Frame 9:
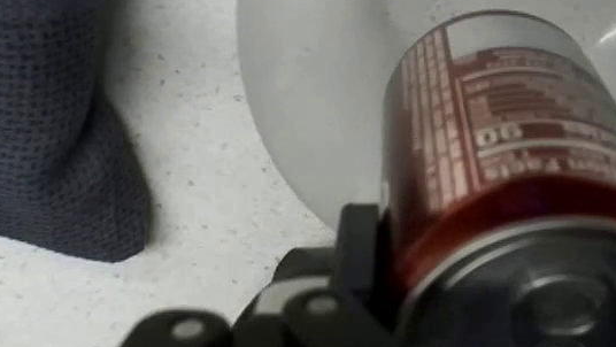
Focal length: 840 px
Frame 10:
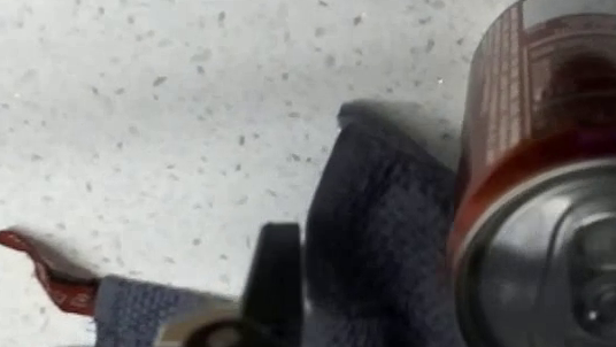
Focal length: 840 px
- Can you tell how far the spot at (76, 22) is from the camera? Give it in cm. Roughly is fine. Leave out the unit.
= 24
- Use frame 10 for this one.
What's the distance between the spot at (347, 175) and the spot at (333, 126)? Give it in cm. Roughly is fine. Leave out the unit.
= 3
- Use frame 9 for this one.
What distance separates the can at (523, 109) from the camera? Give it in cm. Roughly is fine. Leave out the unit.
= 15
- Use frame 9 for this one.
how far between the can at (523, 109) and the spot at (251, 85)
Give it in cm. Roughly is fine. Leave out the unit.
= 15
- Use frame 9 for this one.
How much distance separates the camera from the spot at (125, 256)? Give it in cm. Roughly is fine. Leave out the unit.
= 40
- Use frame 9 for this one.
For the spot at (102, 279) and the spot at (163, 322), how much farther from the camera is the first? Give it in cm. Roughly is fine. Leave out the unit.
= 31
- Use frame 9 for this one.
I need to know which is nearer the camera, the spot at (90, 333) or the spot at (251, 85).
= spot at (251, 85)
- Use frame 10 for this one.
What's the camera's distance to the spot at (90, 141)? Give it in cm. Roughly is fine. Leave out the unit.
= 26
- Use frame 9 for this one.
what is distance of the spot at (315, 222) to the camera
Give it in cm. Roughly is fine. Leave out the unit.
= 41
